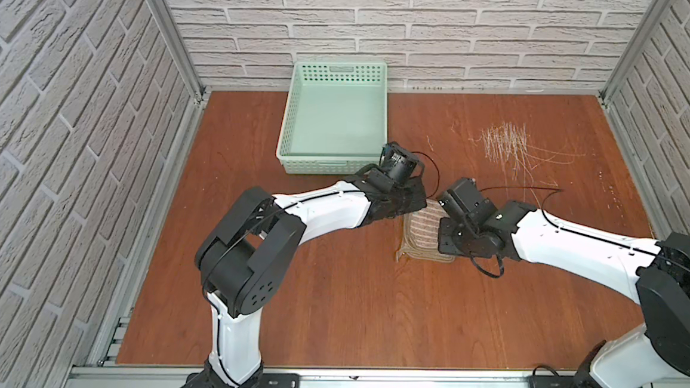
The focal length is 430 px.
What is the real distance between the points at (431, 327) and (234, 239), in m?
0.486
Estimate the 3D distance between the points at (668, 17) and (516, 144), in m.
0.458
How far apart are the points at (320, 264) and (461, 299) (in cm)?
29.8
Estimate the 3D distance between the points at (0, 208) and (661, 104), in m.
1.306
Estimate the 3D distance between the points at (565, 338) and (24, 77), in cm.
102.6
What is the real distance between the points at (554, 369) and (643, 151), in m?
0.630
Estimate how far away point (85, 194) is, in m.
0.807
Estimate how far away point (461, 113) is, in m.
1.189
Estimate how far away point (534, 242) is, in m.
0.589
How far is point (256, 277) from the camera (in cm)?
49.5
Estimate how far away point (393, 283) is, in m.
0.889
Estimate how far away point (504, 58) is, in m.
1.188
